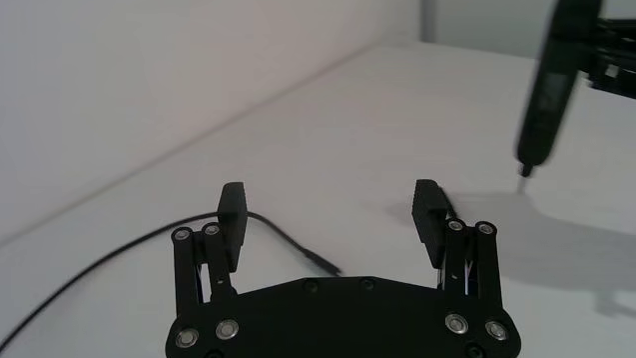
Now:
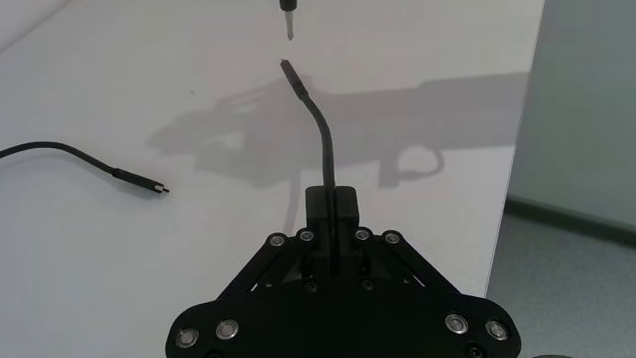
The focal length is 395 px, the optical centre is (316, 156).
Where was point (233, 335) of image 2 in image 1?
on the gripper
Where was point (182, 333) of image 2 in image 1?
on the gripper
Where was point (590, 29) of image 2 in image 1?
out of view
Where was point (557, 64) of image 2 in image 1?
out of view
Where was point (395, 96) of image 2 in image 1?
[567, 256]
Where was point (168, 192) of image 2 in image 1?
hidden
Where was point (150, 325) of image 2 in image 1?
out of view
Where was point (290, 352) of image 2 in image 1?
on the gripper
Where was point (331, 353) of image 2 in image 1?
on the gripper
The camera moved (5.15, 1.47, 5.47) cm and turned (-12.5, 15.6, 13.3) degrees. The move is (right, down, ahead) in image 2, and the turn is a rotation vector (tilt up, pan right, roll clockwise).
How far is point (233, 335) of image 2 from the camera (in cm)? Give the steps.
Match in image 1: it moves with the camera, so can't triangulate
Depth by eye ≈ 10.0 cm
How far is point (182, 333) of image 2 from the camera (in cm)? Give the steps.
Match in image 1: it moves with the camera, so can't triangulate
Depth by eye ≈ 10.1 cm
